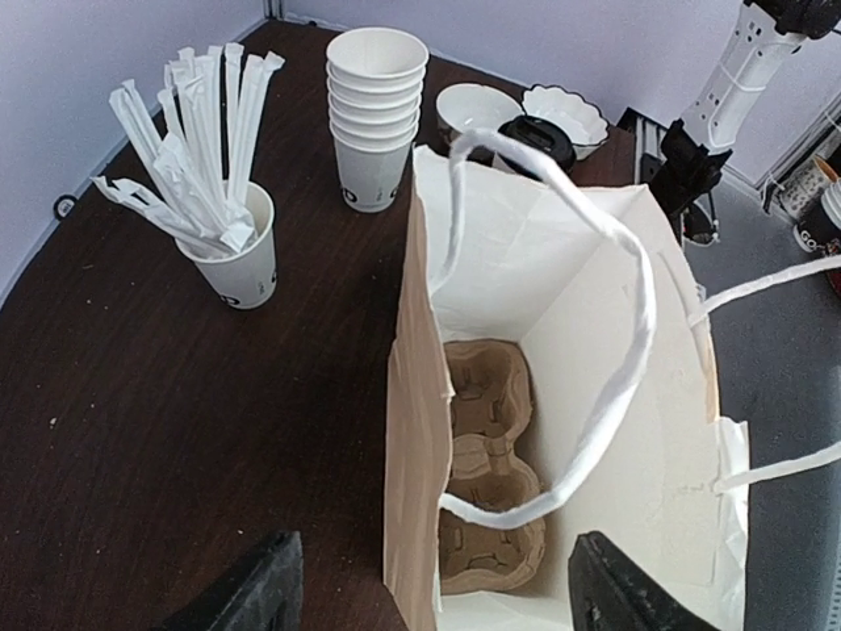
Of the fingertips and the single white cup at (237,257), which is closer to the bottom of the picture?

The fingertips.

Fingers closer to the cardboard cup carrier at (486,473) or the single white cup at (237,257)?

The cardboard cup carrier.

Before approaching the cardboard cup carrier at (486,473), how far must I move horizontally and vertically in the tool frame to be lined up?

38 mm right, 145 mm down.

